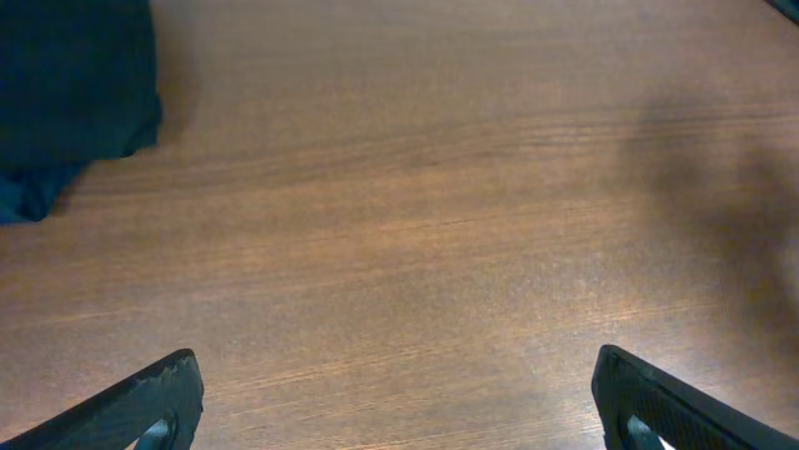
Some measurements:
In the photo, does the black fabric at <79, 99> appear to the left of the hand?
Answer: Yes
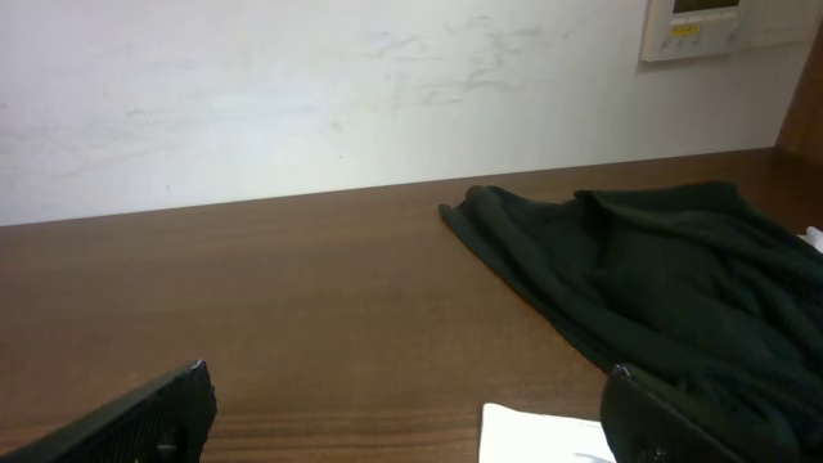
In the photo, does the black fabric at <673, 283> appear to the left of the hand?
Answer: No
